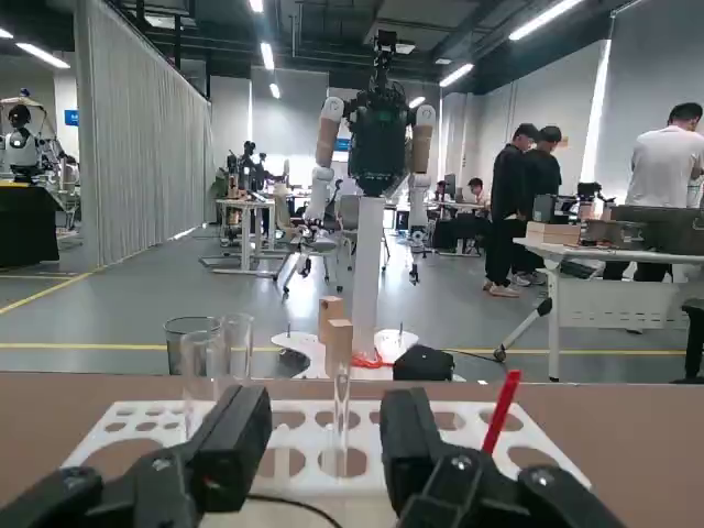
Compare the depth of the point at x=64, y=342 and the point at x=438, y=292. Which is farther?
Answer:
the point at x=438, y=292
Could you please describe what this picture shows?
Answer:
Two black gripper fingers are in front of a white rack with round holes, clear glassware and a red stick, with a two-armed robot and several people in a large workspace behind.
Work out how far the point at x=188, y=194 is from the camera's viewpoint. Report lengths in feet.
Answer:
~23.7ft
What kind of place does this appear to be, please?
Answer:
It appears to be an indoor robotics lab or workshop.
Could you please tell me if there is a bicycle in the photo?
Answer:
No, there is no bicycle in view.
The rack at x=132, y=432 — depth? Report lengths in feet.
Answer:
~0.6ft
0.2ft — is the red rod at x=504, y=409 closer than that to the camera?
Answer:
nope
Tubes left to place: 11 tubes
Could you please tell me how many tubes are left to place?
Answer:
There are 11 tubes left to place.
